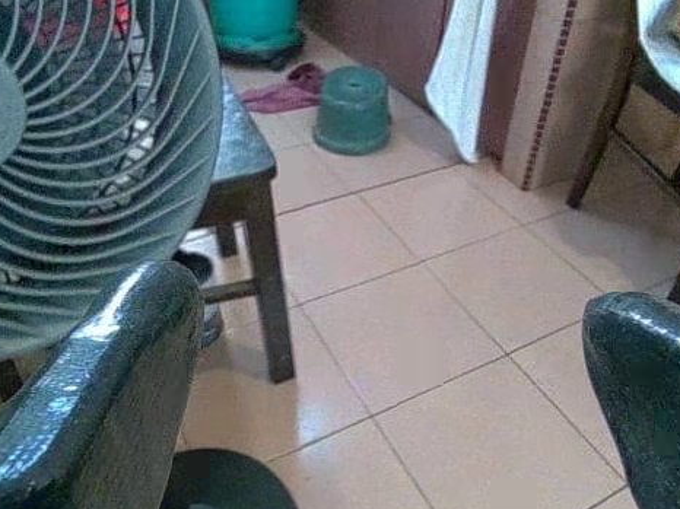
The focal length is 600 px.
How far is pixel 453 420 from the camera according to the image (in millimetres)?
933

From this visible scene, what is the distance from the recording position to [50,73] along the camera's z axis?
270 mm

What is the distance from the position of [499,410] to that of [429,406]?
0.11 meters

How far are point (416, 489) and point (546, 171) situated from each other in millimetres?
821

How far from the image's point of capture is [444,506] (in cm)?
84.0

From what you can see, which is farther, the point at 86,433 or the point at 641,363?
the point at 641,363

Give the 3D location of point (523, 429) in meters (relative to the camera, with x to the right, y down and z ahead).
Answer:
(0.288, 0.275, 0.923)

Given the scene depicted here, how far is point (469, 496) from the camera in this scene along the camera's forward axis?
850 millimetres

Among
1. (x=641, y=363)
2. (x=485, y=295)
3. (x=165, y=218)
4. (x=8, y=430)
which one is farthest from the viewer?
(x=485, y=295)

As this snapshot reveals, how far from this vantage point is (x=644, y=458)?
3.27 inches

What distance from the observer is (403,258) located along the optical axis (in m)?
1.20

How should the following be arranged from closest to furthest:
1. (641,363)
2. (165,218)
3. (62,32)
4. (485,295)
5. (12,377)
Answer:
(641,363) → (62,32) → (165,218) → (12,377) → (485,295)

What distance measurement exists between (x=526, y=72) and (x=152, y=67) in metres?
1.12

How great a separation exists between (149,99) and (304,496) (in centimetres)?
69.3

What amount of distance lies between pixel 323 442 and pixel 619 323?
86.4 cm

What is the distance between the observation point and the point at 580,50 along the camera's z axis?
118.8 cm

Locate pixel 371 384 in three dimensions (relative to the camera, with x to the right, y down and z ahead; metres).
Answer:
(0.052, 0.214, 0.980)

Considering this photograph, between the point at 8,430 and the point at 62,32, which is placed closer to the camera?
the point at 8,430

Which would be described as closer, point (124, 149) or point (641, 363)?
point (641, 363)

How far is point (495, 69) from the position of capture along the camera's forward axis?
4.420 feet

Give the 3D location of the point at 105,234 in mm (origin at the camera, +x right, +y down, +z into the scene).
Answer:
(-119, -11, 306)

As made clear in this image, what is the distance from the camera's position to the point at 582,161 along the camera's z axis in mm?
1277
